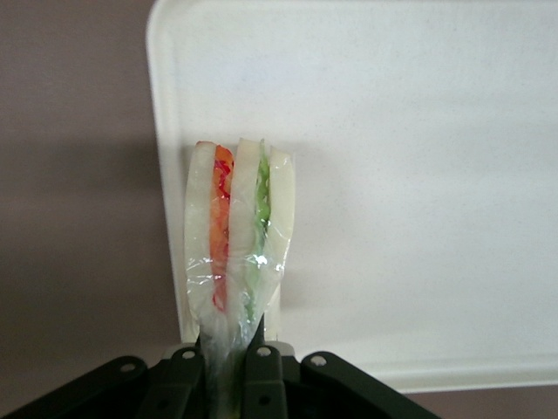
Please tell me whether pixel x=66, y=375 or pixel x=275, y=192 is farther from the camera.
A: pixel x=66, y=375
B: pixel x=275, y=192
A
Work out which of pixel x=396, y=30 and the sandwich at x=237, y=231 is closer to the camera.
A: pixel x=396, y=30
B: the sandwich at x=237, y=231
B
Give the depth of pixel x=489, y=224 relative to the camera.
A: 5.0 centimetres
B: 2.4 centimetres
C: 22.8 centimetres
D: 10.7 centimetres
C
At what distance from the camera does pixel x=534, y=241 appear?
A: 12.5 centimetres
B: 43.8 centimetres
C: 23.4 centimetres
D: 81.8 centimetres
C
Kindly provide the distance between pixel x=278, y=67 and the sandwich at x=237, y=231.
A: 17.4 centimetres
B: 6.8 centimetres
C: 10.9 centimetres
C
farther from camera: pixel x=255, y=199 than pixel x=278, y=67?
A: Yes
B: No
B
